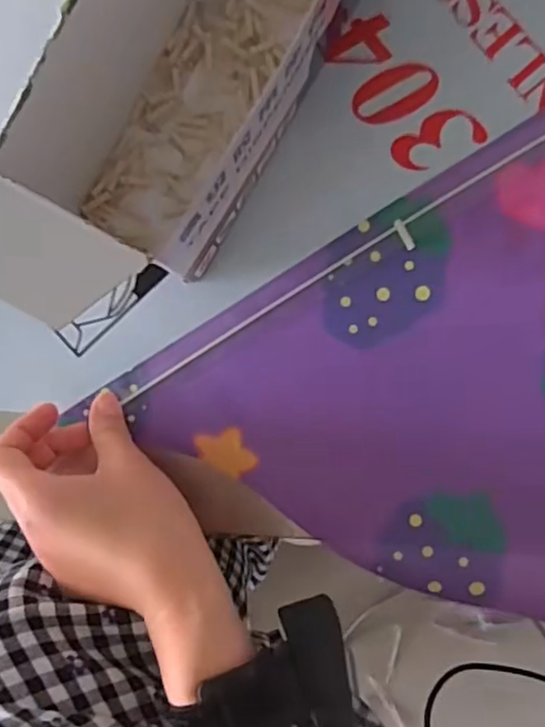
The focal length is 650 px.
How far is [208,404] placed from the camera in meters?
0.365

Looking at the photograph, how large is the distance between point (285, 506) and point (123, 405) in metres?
0.107

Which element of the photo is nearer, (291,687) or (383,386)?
(291,687)

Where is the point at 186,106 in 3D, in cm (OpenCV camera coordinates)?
(-4.6, -13.7, 35.8)

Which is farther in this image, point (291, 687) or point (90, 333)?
point (90, 333)

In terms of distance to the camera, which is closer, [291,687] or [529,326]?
[291,687]

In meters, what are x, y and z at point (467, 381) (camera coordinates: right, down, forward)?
(0.108, 0.010, 0.358)

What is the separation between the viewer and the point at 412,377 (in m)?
0.360

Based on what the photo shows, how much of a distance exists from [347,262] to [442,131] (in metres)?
0.085

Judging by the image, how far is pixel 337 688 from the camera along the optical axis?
1.016 feet

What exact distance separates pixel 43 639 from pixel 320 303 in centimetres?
22.3

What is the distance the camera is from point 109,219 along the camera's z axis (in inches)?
14.11

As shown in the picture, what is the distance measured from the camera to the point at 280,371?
0.361 meters

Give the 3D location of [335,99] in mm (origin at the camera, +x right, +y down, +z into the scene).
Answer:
(34, -141, 358)

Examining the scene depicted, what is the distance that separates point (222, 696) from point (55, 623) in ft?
0.325

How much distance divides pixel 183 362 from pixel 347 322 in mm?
94

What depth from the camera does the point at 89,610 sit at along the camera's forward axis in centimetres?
32.1

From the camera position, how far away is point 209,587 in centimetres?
29.2

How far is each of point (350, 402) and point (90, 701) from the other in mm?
201

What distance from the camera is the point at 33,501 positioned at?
1.002 feet

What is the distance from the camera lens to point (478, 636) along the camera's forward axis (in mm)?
819
